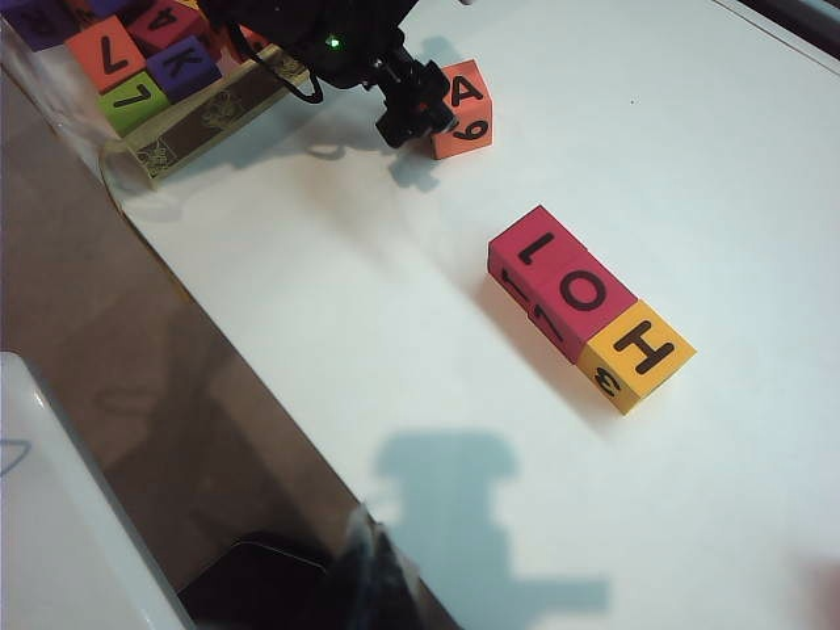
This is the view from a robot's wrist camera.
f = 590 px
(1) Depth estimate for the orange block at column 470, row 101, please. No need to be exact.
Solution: 48 centimeters
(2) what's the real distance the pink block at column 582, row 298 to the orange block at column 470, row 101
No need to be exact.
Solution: 20 centimeters
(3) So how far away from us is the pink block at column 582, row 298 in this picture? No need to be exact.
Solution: 39 centimeters
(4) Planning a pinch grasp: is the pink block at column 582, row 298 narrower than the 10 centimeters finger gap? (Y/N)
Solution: Y
